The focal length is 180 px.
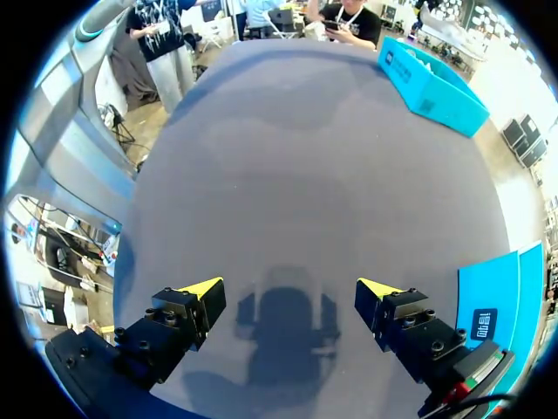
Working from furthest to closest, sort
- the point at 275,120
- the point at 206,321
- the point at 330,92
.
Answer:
the point at 330,92 → the point at 275,120 → the point at 206,321

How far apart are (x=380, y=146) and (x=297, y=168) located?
0.176m

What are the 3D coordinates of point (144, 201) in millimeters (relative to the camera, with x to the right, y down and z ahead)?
(-279, -25, 266)

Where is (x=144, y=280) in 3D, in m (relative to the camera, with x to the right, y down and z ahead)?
(-0.241, 0.108, 0.215)

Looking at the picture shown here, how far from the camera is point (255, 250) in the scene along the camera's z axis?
23.9cm

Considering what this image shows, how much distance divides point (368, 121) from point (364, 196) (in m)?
0.192

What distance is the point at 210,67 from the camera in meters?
0.457

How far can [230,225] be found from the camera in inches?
9.91

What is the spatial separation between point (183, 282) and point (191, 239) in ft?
0.215

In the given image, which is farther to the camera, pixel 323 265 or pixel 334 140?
pixel 334 140

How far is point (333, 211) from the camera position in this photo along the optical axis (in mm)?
260

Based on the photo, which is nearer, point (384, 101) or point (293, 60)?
point (384, 101)

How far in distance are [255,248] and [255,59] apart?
63.1cm

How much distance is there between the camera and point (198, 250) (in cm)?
23.7

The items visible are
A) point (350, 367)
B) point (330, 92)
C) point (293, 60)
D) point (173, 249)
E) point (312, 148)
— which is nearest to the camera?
point (350, 367)

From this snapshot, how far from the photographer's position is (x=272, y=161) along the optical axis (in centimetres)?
29.1

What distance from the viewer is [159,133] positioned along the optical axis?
1.083 ft

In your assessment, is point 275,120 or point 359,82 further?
point 359,82

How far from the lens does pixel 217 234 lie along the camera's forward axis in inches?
9.72

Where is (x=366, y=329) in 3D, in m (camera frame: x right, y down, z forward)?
(0.103, 0.157, 0.199)

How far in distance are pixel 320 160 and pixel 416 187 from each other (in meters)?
0.186

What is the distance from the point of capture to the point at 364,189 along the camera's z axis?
273 mm

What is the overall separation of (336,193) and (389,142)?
17.9 centimetres
